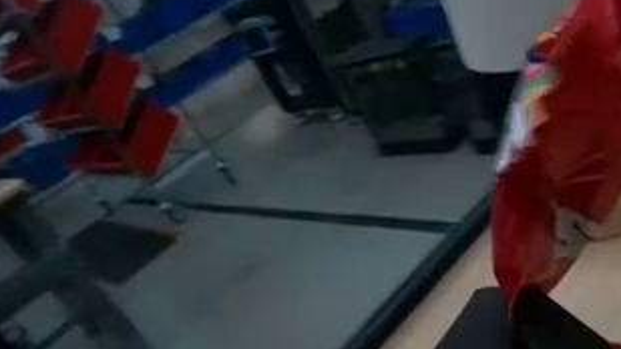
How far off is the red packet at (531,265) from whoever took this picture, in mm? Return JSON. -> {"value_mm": 95}
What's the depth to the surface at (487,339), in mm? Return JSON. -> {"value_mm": 79}
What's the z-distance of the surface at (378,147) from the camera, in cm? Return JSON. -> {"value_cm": 351.1}
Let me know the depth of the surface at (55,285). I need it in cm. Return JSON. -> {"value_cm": 271.6}
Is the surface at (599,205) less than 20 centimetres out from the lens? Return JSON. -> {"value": true}
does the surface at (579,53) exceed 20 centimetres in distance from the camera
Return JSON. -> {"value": false}
